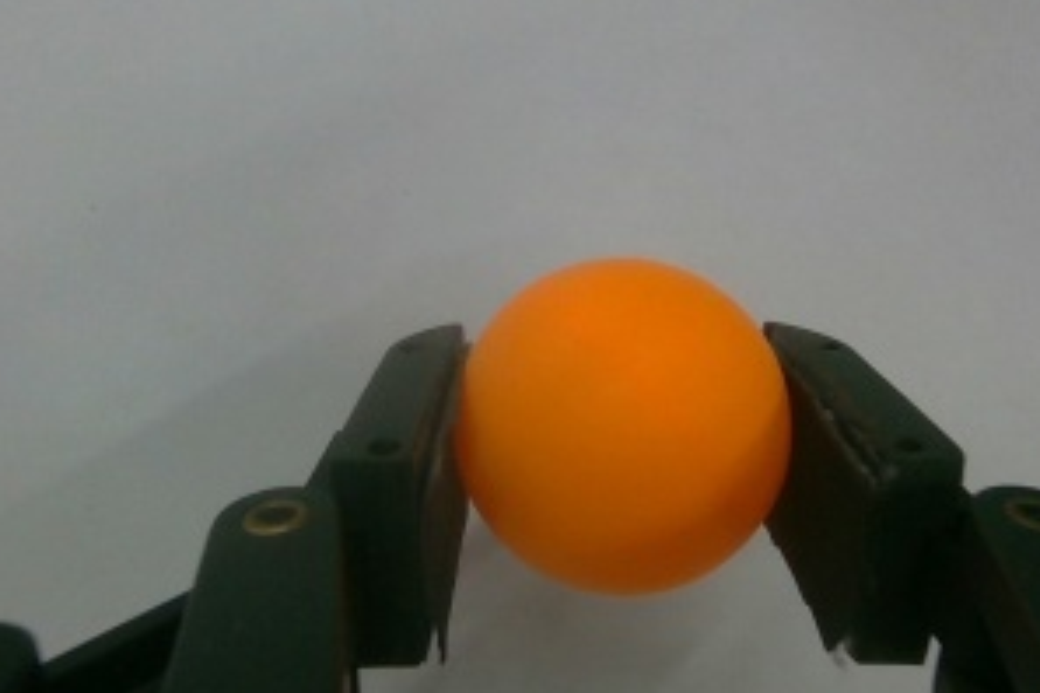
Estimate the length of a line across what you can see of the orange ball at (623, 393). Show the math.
True span ≈ 3.4 cm
Opposite edges: (623, 260), (623, 593)
Span in pixels = 593 - 260 = 333 px
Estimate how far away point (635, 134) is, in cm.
18.9
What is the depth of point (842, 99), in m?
0.211
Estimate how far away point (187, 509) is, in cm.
12.8
